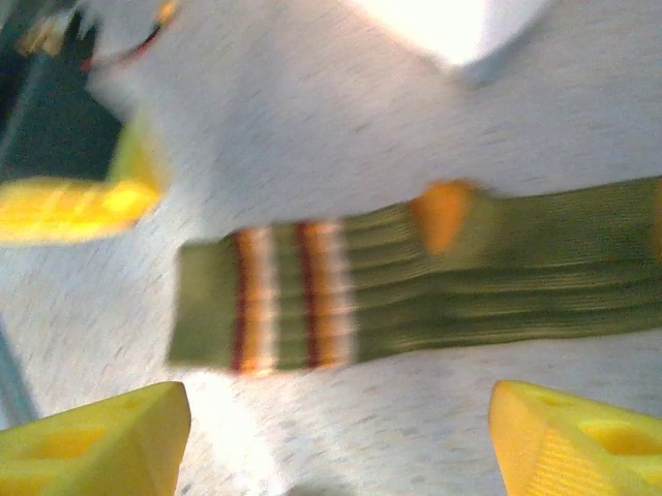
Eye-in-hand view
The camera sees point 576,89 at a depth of 25.7 cm.
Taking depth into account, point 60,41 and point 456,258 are 38.1 cm apart.
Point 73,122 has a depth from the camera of 14.3 cm.
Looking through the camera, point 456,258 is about 22.8 cm away.
